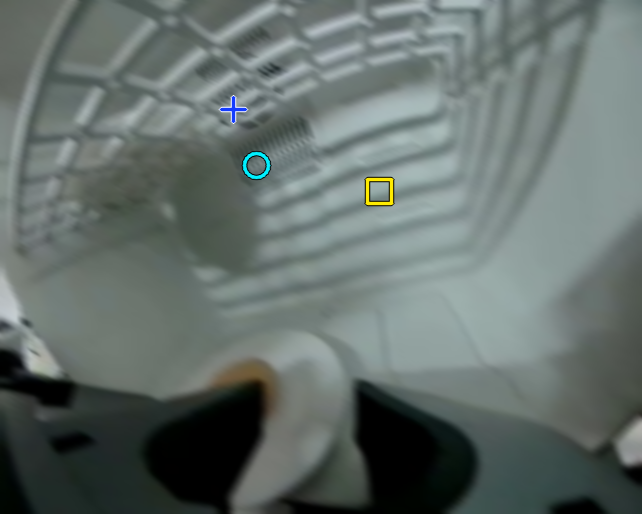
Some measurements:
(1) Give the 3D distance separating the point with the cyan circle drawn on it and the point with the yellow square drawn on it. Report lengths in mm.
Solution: Approximately 129 mm.
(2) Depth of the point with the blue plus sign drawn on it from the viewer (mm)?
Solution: Approximately 122 mm.
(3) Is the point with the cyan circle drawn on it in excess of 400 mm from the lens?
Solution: Nope.
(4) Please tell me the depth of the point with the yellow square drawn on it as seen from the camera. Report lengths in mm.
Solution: Approximately 199 mm.
